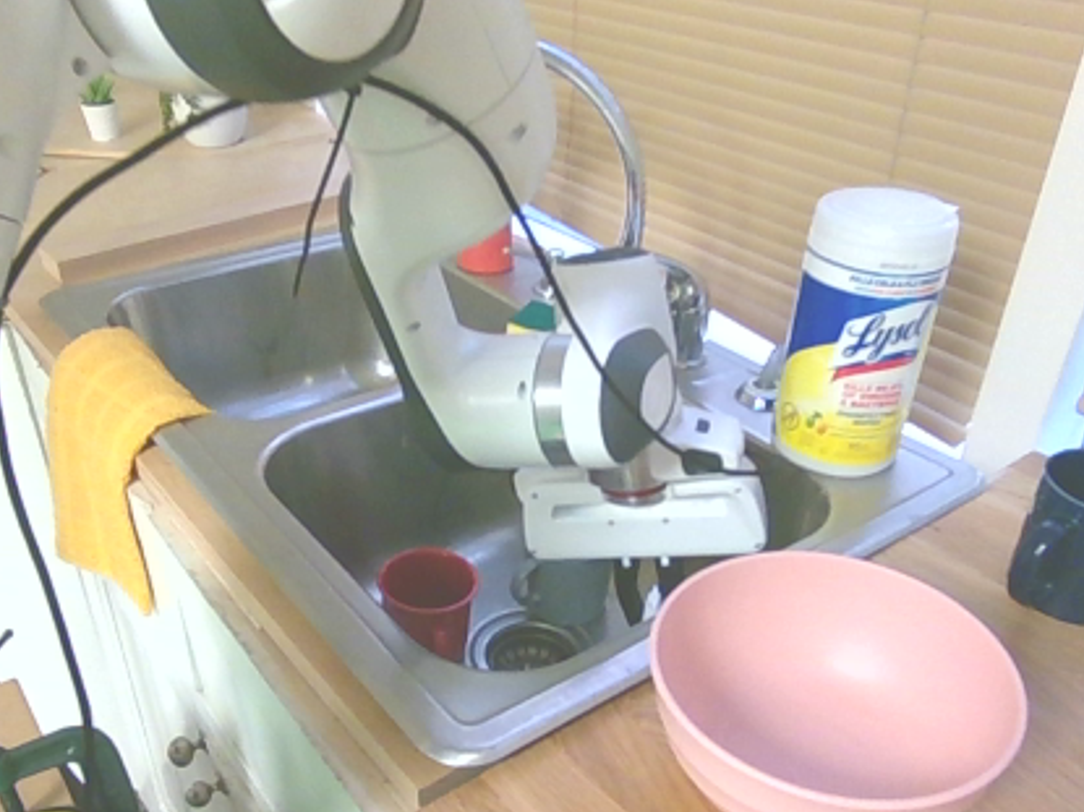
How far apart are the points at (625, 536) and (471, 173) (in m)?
0.407
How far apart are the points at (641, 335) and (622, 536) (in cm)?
20.5
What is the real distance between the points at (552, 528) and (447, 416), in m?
0.192
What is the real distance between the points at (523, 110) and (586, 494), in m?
0.390
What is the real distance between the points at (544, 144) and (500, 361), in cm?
19.8
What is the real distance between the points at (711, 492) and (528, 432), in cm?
18.6
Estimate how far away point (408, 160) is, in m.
0.498
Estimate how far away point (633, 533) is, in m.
0.841
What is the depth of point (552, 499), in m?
0.851
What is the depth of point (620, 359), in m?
0.666
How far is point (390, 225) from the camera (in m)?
0.554
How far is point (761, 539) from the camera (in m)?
0.808
